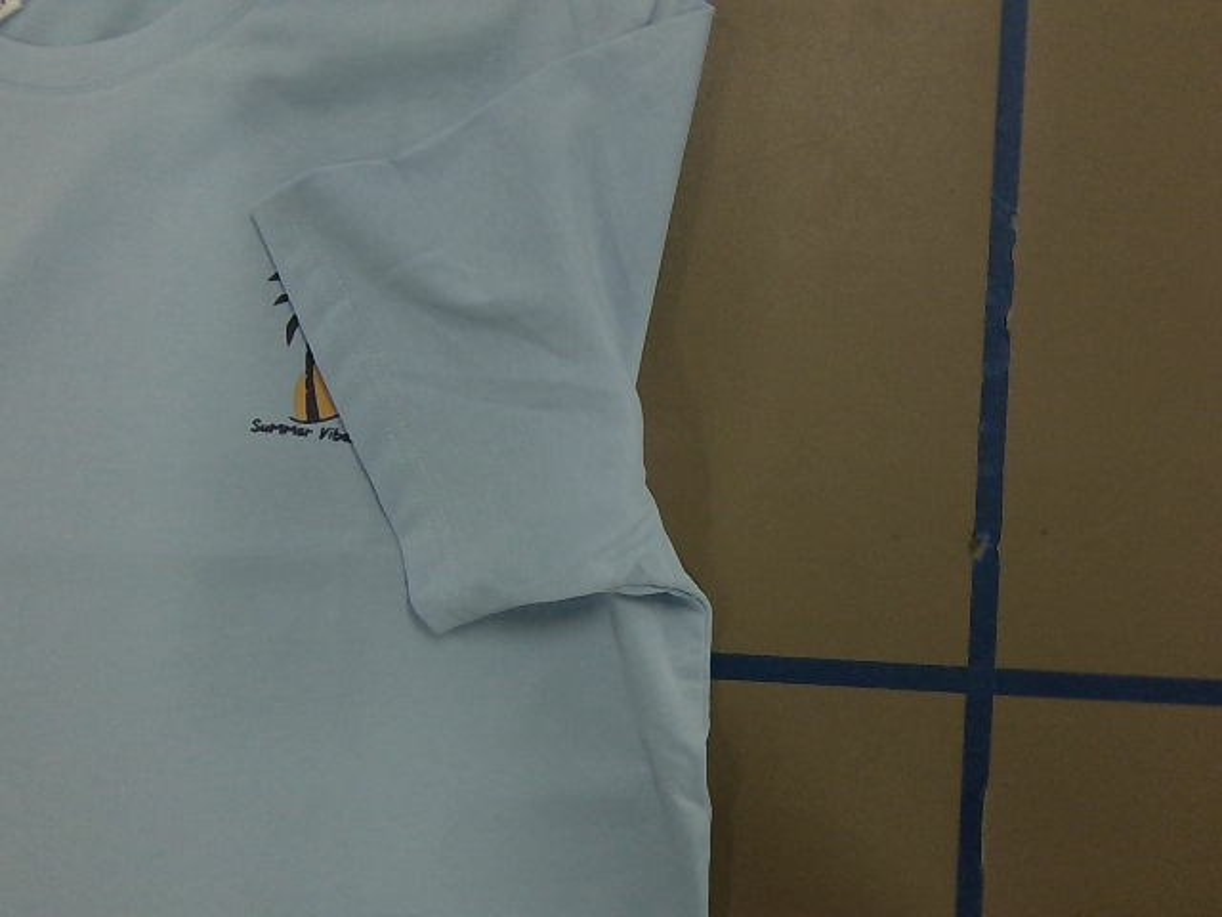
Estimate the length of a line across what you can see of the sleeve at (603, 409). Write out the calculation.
True span ≈ 20.2 cm
Edges: (479, 107), (680, 597)
Span in the image = √((680 − 479)² + (597 − 107)²) = 530 px
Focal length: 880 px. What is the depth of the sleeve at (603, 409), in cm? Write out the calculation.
Depth = focal length × true span / span in the image = 880 × 20.2 / 530 = 33.5 cm
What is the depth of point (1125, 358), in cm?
33.1
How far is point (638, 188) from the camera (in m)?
0.338
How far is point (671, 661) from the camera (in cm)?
33.1
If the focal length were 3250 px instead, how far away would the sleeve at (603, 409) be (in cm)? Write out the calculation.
Depth = focal length × true span / span in the image = 3250 × 20.2 / 530 = 123.9 cm
